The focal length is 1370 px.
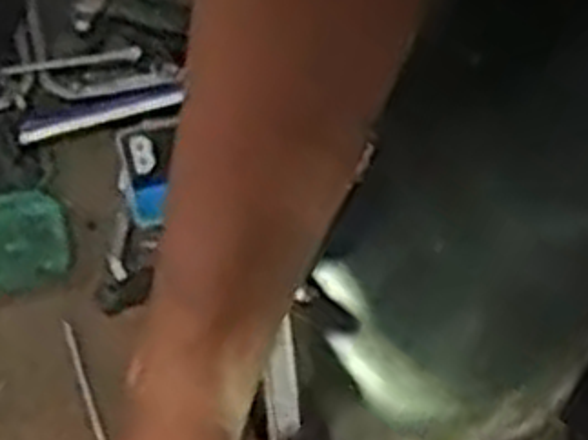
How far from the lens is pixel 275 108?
21.15 inches

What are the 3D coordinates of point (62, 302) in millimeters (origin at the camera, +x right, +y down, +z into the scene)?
(-238, 85, 1413)

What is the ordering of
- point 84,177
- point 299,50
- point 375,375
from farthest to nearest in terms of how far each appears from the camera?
point 84,177, point 375,375, point 299,50

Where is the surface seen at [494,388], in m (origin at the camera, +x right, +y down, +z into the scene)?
(0.100, 0.084, 0.689)

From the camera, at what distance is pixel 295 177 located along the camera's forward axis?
547 millimetres

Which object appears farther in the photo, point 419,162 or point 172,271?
point 419,162

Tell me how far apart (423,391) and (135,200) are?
79.0 centimetres

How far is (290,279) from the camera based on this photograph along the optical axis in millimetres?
567

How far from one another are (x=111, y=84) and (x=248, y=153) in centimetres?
96.4

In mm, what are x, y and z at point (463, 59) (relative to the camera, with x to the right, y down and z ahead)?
(74, -70, 596)

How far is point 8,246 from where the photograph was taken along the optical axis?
144.3 cm

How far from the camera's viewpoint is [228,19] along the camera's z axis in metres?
0.53

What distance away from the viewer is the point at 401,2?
0.53m

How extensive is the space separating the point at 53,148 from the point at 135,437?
89.1 cm

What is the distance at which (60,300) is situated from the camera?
4.645 feet

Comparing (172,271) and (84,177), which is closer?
(172,271)

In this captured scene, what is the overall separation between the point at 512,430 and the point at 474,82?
21.9 centimetres

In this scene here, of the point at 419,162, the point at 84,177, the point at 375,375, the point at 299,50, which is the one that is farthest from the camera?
the point at 84,177

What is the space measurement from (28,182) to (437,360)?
0.86 meters

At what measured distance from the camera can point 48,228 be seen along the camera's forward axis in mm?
1463

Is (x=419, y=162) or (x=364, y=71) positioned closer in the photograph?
(x=364, y=71)

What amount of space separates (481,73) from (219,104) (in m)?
0.12

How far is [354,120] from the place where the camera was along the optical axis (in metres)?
0.54
